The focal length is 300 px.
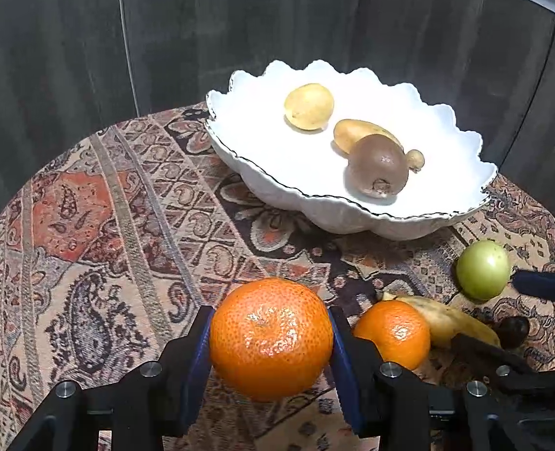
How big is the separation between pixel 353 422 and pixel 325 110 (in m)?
0.311

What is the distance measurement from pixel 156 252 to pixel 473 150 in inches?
12.48

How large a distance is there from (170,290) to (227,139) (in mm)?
137

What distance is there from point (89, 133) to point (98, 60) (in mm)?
120

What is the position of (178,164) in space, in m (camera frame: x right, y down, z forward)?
(-0.102, -0.063, 0.293)

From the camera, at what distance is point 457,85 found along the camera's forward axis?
387mm

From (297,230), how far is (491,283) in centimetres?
16.4

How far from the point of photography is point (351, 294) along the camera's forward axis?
204 millimetres

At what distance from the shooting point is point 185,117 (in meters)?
0.361

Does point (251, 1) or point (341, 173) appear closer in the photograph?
point (341, 173)

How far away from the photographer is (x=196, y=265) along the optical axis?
0.697ft

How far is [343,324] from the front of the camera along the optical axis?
0.326 feet

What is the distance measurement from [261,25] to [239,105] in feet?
0.821

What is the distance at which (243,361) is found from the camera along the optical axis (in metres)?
0.086

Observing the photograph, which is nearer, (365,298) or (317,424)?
(317,424)

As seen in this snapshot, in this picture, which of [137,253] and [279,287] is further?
[137,253]

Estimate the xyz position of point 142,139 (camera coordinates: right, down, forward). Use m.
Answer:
(-0.162, -0.106, 0.326)

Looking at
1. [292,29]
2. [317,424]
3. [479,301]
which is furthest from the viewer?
[292,29]

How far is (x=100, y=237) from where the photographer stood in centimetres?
22.1

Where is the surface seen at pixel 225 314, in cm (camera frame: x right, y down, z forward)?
(-1.7, 2.9, 9.5)

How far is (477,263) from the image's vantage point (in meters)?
0.189

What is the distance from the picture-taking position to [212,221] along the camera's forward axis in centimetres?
24.3

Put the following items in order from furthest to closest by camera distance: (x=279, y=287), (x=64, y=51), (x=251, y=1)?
(x=251, y=1) > (x=64, y=51) > (x=279, y=287)
